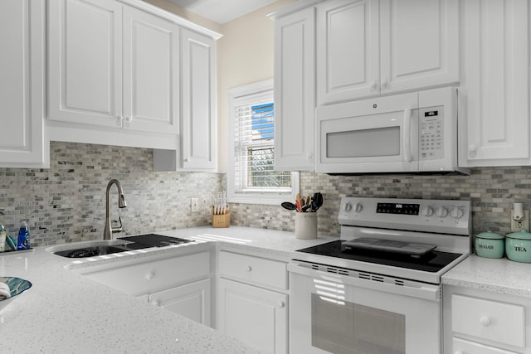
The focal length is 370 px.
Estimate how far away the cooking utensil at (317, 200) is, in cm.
258.8
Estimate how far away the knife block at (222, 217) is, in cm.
319.5
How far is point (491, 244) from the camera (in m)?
1.895
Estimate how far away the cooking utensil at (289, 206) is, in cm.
267.8
